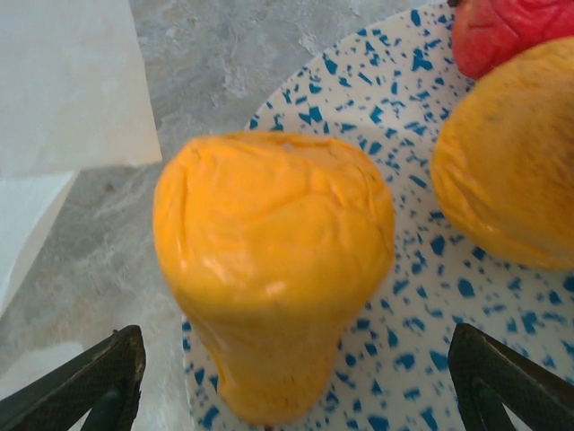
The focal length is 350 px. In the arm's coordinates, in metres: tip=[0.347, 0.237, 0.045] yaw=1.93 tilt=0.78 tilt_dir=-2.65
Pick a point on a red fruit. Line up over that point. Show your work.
Red fruit: at (511, 31)
Going straight down, the gripper lands at: (297, 344)
Error right in the image: about 0.068 m
Error up in the image: about 0.091 m
Image right, in the arm's axes = (cos(yaw), sin(yaw)) = (cos(1.93), sin(1.93)) = (-0.352, 0.936)
Image up, in the arm's axes = (-sin(yaw), cos(yaw)) = (-0.936, -0.352)
Move = error right * image right + error up * image up = 0.068 * (-0.352, 0.936) + 0.091 * (-0.936, -0.352) = (-0.109, 0.032) m
Target = tip + move = (0.347, 0.237) + (-0.109, 0.032) = (0.238, 0.269) m
Length of the move = sqrt((-0.109)^2 + 0.032^2) = 0.114 m
Lined up before the move (within 0.02 m)? 0.114 >= 0.02, so no
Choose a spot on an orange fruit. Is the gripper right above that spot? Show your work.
Orange fruit: at (269, 278)
Going straight down, the gripper lands at: (297, 344)
Error right in the image: about -0.001 m
Error up in the image: about 0.013 m
Image right, in the arm's axes = (cos(yaw), sin(yaw)) = (cos(1.93), sin(1.93)) = (-0.352, 0.936)
Image up, in the arm's axes = (-sin(yaw), cos(yaw)) = (-0.936, -0.352)
Move = error right * image right + error up * image up = -0.001 * (-0.352, 0.936) + 0.013 * (-0.936, -0.352) = (-0.012, -0.006) m
Target = tip + move = (0.347, 0.237) + (-0.012, -0.006) = (0.335, 0.231) m
Length of the move = sqrt((-0.012)^2 + (-0.006)^2) = 0.013 m
Lined up (within 0.02 m)? 0.013 < 0.02, so yes
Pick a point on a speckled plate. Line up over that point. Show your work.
Speckled plate: at (404, 108)
Going straight down, the gripper lands at: (297, 344)
Error right in the image: about 0.041 m
Error up in the image: about 0.092 m
Image right, in the arm's axes = (cos(yaw), sin(yaw)) = (cos(1.93), sin(1.93)) = (-0.352, 0.936)
Image up, in the arm's axes = (-sin(yaw), cos(yaw)) = (-0.936, -0.352)
Move = error right * image right + error up * image up = 0.041 * (-0.352, 0.936) + 0.092 * (-0.936, -0.352) = (-0.101, 0.006) m
Target = tip + move = (0.347, 0.237) + (-0.101, 0.006) = (0.246, 0.243) m
Length of the move = sqrt((-0.101)^2 + 0.006^2) = 0.101 m
Lined up before the move (within 0.02 m)? 0.101 >= 0.02, so no
